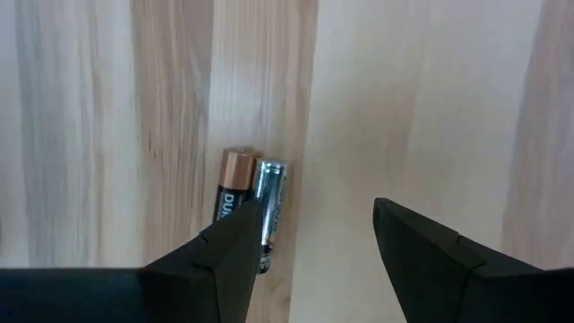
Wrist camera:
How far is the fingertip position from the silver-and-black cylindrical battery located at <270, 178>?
0.9 in from the fingertips.
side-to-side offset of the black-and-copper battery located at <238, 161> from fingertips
1.2 in to the left, roughly.
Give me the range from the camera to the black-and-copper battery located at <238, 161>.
Around 4.7 in.
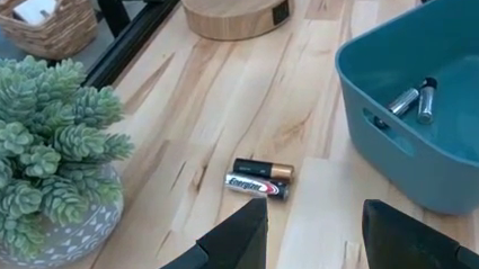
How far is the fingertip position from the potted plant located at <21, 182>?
6.3 in from the fingertips.
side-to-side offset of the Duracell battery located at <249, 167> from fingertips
1.5 in to the left, roughly.
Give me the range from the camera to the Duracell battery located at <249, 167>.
Around 11.4 in.
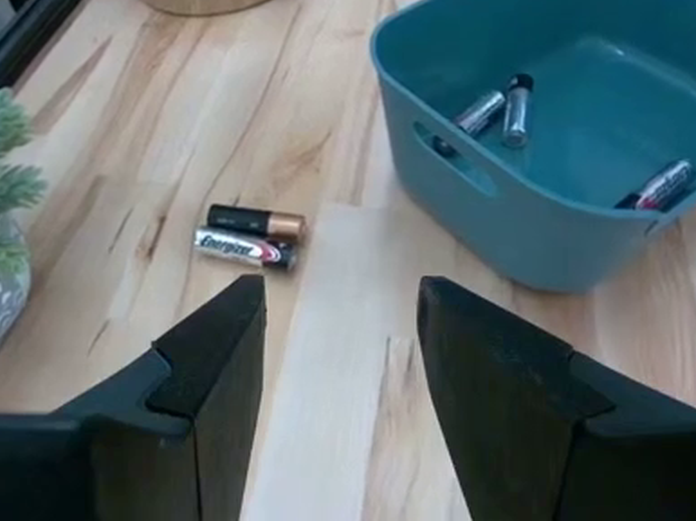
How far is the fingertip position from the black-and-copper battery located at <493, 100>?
9.7 in from the fingertips.
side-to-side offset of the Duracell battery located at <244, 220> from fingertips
1.4 in to the left, roughly.
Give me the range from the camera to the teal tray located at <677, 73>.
Around 13.0 in.
